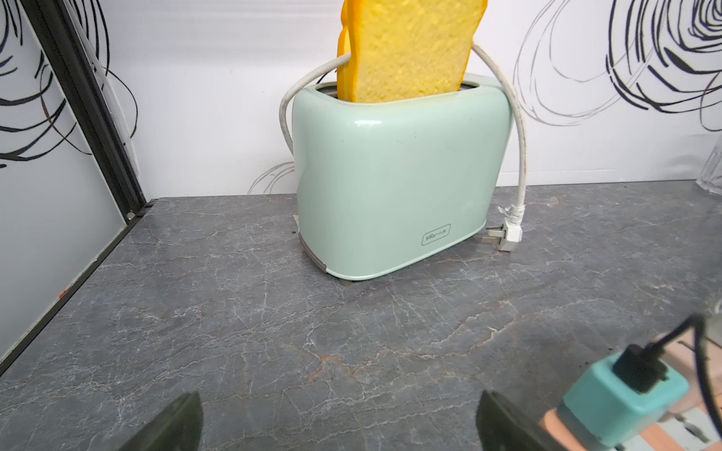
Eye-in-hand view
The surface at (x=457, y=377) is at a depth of 228 mm.
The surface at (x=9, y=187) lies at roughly 295 mm from the camera.
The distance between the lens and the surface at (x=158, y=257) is 328 mm.
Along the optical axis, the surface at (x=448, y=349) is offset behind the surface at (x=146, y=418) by 56 mm.
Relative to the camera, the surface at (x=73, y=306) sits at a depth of 265 mm.
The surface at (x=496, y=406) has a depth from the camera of 87 mm.
